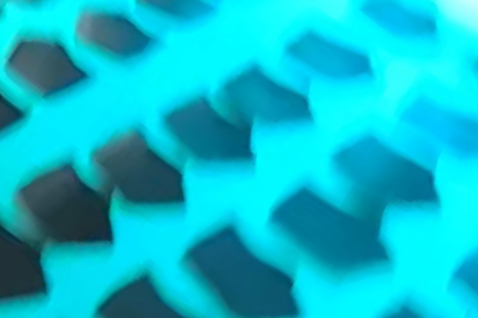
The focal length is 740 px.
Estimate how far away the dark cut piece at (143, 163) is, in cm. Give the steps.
Edge pixels: (112, 139), (177, 202)
Actual size ≈ 10.1 cm
Size in pixels = √((177 − 112)² + (202 − 139)²) = 91 px
Distance from the camera = focal length × actual size / size in pixels = 740 × 10.1 / 91 = 82.1 cm
